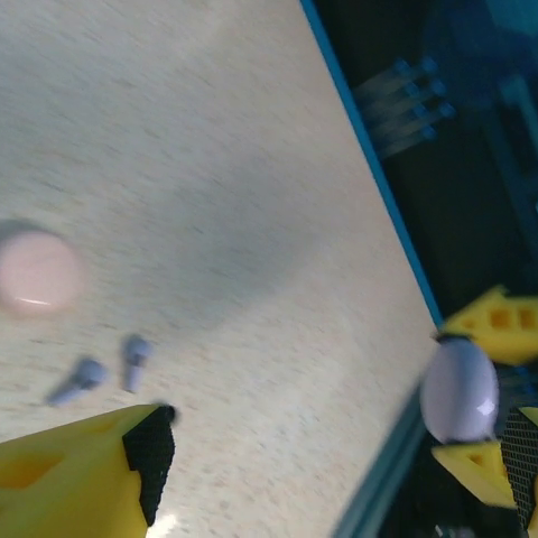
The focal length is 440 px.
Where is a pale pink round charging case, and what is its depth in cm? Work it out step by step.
Position in the image: (33, 268)
Opposite edges: (28, 231), (39, 313)
Size in pixels = √((39 − 28)² + (313 − 231)²) = 83 px
Real size ≈ 4.6 cm
Distance = focal length × real size / size in pixels = 440 × 4.6 / 83 = 24.4 cm
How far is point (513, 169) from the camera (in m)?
0.657
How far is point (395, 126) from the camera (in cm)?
72.1
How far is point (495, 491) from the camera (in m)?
0.180
